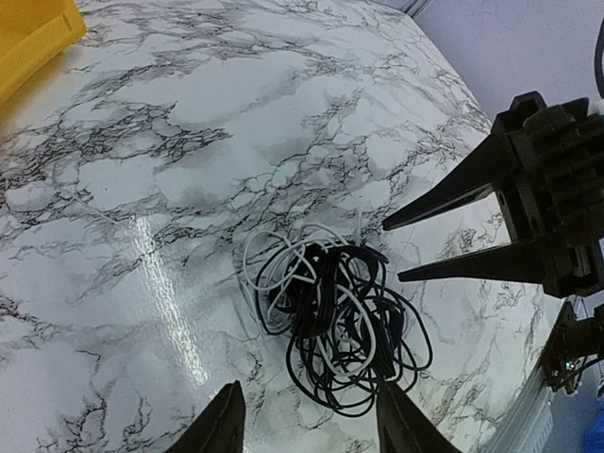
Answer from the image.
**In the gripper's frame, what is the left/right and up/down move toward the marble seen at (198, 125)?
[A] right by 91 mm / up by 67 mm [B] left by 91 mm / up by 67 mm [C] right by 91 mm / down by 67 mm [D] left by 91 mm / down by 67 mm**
[B] left by 91 mm / up by 67 mm

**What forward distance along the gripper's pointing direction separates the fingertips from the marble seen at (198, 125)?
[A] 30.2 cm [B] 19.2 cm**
[B] 19.2 cm

